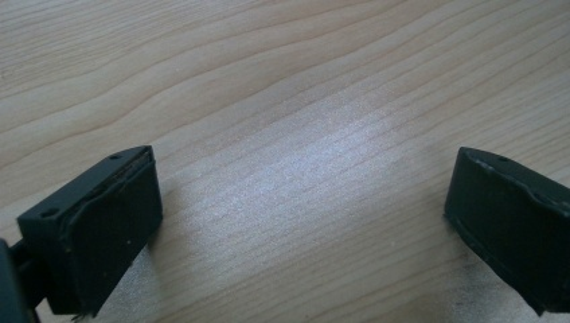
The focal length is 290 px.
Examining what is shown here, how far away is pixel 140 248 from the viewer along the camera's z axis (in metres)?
0.08

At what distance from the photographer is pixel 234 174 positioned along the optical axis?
0.347 feet

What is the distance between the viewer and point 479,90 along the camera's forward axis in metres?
0.12

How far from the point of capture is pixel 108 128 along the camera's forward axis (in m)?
0.11

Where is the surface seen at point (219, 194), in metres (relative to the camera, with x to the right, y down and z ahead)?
(-0.023, 0.012, 0.103)

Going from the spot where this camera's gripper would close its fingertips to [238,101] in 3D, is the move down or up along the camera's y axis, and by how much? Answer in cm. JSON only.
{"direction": "up", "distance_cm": 2.6}

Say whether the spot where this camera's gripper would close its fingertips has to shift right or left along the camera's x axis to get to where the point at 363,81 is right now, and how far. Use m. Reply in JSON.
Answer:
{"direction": "right", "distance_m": 0.023}

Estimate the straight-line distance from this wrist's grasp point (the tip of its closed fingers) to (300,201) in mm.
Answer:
15

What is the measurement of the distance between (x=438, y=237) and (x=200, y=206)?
0.08 metres

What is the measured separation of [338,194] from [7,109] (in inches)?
5.11

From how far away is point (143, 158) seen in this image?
0.08 metres

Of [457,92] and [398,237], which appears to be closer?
[398,237]

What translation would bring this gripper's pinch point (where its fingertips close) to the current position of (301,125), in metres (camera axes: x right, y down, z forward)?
(-0.003, -0.016, 0.002)

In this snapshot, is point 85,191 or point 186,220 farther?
point 186,220

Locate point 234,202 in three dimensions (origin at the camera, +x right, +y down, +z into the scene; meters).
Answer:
(-0.018, 0.014, 0.102)

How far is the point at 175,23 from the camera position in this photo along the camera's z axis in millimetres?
130

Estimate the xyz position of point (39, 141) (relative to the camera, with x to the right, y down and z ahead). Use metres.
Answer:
(-0.091, -0.007, 0.107)

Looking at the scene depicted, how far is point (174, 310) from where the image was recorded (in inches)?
3.52

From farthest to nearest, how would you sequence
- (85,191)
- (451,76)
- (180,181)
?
(451,76) > (180,181) > (85,191)

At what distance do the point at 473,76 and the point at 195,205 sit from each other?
0.13m

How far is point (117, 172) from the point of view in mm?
69

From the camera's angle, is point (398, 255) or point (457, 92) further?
point (457, 92)

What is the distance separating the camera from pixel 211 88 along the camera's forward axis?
0.12 m

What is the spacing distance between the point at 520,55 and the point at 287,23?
10.6cm

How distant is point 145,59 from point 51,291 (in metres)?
0.10

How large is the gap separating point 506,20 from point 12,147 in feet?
0.71

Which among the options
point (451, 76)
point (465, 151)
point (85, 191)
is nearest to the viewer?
point (85, 191)
